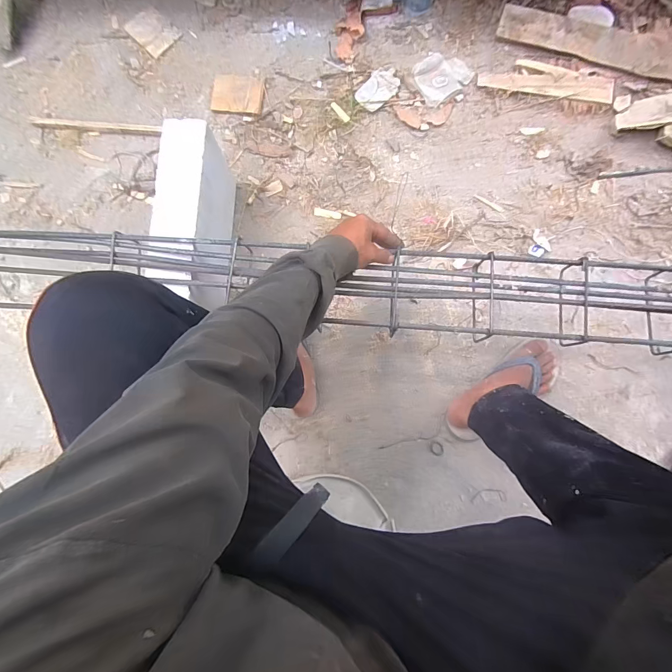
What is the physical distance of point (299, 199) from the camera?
0.795 m

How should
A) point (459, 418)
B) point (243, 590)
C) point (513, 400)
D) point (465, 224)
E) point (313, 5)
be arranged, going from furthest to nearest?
point (313, 5), point (465, 224), point (459, 418), point (513, 400), point (243, 590)

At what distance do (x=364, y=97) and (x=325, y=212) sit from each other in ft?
0.944

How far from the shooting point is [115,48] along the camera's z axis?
0.856m

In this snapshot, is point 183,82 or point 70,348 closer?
point 70,348

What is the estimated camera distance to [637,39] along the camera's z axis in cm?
74.5

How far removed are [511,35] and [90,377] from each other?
1100 mm

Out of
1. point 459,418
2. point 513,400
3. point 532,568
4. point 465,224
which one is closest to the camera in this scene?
point 532,568

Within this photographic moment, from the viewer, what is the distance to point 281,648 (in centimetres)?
22.2

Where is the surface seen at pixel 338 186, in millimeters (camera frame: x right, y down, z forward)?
(6, -346, 795)

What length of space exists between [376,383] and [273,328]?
1.459 ft

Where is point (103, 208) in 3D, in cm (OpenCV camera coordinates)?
(-54.1, -29.8, 82.2)

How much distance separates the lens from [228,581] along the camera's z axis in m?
0.281

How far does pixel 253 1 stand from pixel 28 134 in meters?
0.632

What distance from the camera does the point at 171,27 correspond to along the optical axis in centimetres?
85.1

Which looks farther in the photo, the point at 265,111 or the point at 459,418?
the point at 265,111

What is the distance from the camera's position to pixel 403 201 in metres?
0.788

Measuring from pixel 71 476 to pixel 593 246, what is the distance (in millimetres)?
953

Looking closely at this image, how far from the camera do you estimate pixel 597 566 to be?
28.1cm

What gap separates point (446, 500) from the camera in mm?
723

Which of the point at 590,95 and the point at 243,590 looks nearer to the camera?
the point at 243,590

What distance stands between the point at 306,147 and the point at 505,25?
55.3 centimetres

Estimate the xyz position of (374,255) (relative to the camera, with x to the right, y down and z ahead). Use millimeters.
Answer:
(60, -123, 526)
